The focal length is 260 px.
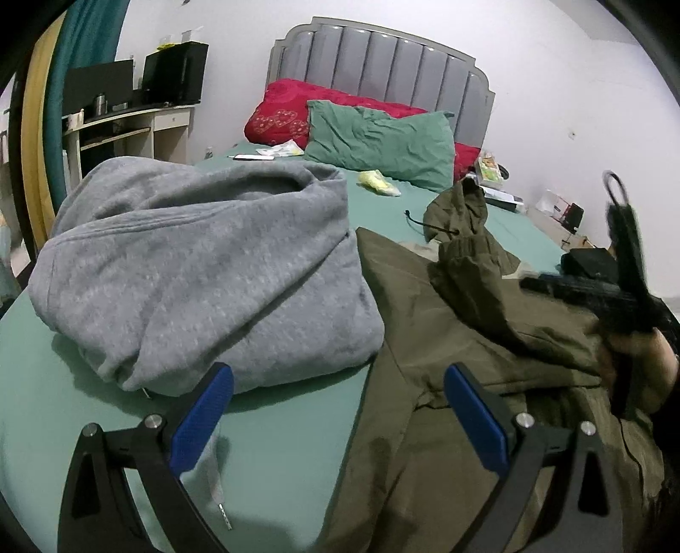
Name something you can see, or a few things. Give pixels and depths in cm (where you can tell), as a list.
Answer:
- grey padded headboard (382, 64): 112.4 cm
- bed (297, 446): 17.0 cm
- white desk (127, 127)
- teal curtain (80, 64)
- white wall (552, 85)
- red pillow (280, 114): 99.1 cm

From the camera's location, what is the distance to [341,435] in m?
0.183

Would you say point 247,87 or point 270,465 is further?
point 247,87

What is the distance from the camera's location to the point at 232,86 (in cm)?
118.3

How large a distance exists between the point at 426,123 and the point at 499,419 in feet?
3.567

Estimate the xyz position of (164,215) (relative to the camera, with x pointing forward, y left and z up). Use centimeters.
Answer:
(14.0, 11.3, 4.7)

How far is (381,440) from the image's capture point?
164mm

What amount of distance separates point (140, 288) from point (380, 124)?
104.9cm

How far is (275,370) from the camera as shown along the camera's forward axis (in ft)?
0.545

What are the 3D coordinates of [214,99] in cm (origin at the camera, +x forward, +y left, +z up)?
(121.8, 78.8, 119.4)

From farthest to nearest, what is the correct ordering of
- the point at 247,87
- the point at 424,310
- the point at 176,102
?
the point at 247,87 > the point at 176,102 > the point at 424,310

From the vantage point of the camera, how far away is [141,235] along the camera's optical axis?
0.133 metres

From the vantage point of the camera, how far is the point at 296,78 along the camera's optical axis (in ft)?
3.849

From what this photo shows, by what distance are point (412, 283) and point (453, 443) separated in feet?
0.689

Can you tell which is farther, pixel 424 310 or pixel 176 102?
pixel 176 102

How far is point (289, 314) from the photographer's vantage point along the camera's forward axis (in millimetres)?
166

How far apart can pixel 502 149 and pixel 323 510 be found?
2.157 m

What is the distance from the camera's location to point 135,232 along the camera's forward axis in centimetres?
13.2
